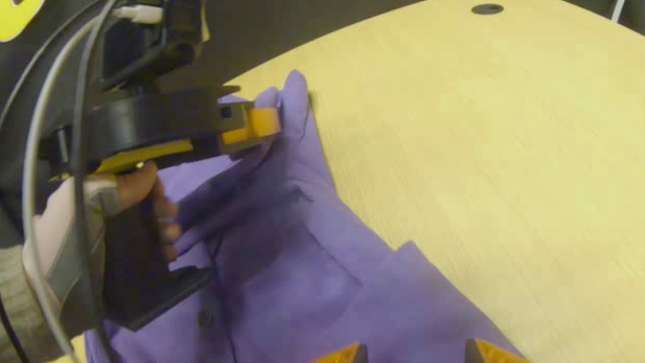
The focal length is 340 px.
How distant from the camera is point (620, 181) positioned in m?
0.18

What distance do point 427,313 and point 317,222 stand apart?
0.12 metres

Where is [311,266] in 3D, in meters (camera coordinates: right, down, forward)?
(-0.010, 0.071, 0.246)

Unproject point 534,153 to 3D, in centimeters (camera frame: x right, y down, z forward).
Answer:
(17.0, -2.8, 23.2)

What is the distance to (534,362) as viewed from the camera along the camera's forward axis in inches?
5.41

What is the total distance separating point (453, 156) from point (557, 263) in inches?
5.35

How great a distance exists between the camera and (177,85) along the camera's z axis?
0.62 metres

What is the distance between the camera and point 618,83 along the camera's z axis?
9.15 inches

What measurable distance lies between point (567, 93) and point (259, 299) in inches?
13.94

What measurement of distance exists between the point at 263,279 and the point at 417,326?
130 millimetres

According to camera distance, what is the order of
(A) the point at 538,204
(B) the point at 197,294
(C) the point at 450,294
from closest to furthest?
1. (C) the point at 450,294
2. (A) the point at 538,204
3. (B) the point at 197,294

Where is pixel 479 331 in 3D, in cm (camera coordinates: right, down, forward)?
(8.4, 9.7, 15.7)

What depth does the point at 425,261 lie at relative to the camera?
19.6cm

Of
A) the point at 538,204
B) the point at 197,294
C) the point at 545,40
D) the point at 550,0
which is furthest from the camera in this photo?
the point at 550,0

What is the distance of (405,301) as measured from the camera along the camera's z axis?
188 mm

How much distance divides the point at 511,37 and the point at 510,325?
0.41 m

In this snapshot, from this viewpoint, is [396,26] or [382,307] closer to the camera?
[382,307]

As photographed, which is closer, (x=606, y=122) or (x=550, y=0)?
(x=606, y=122)

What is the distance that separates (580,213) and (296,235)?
220mm

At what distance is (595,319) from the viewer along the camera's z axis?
13.3cm

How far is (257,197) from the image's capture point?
1.020 feet

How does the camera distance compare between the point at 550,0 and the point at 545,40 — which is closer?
the point at 545,40

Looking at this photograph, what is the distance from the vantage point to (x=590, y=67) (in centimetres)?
26.4
